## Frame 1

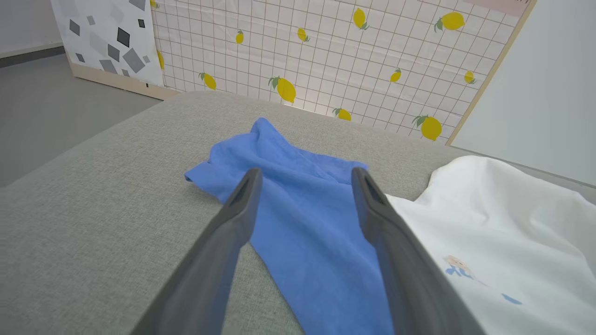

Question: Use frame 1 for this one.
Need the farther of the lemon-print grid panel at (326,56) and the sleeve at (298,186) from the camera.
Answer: lemon-print grid panel

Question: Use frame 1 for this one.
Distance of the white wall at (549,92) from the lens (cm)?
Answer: 83.6

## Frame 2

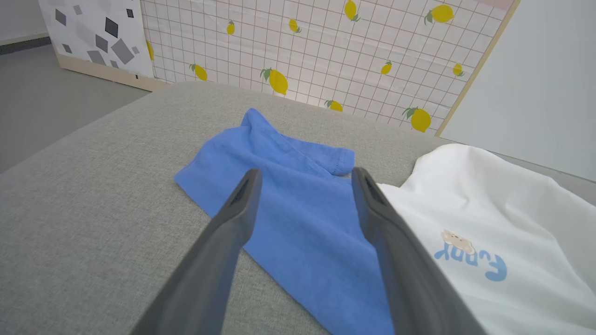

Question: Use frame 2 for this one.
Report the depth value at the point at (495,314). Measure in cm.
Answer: 16.3

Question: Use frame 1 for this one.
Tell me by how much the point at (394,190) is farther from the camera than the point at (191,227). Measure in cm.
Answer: 7.2

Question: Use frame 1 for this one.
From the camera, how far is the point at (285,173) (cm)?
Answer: 21.4

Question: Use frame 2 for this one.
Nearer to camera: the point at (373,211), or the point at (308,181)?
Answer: point at (373,211)

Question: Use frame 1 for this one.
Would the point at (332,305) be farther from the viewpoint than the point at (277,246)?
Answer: no

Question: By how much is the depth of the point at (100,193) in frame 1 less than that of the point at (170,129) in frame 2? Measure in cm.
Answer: 8.1

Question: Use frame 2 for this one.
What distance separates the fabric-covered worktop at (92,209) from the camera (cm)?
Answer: 18.1

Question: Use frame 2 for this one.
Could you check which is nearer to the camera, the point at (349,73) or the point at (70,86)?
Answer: point at (349,73)

